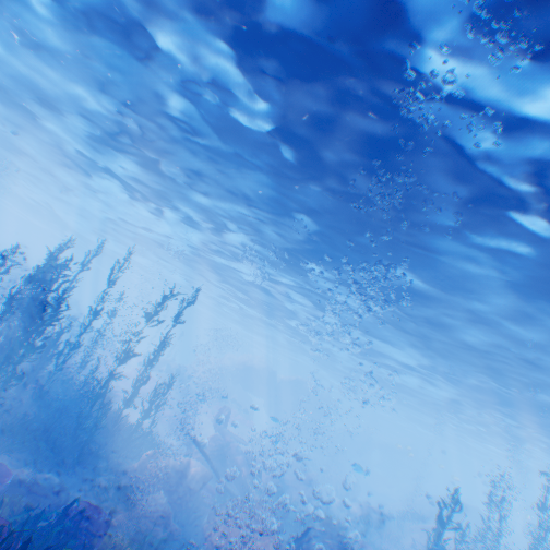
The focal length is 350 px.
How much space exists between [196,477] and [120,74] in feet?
50.3

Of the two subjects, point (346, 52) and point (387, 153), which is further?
point (387, 153)

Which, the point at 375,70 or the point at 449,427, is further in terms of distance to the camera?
the point at 449,427

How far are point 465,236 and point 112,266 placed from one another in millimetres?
64825

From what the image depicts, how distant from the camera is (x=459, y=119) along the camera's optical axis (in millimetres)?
7988

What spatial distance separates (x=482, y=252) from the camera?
11517mm

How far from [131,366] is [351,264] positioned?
28.2 m

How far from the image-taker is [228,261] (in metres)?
25.7

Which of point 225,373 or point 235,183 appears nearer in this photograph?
point 235,183

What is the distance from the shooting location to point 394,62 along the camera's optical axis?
24.8 ft

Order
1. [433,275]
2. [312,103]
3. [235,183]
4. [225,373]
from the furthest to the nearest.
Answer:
1. [225,373]
2. [235,183]
3. [433,275]
4. [312,103]

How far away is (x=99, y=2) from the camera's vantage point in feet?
32.1

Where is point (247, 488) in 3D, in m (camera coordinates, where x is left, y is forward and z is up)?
(1.57, 18.69, -11.80)

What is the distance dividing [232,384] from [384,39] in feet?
128

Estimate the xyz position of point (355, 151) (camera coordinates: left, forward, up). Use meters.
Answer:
(-2.25, 10.23, 3.50)

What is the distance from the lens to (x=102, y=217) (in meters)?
32.9

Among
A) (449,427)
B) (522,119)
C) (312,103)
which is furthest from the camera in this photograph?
(449,427)

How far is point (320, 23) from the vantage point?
7.55 meters

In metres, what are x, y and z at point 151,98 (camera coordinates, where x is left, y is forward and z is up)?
(4.46, 12.58, 6.27)

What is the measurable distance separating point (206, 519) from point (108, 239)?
36120 mm

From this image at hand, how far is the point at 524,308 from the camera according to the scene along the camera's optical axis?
13.2 meters

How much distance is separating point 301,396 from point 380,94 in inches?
1568

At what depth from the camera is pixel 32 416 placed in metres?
13.7
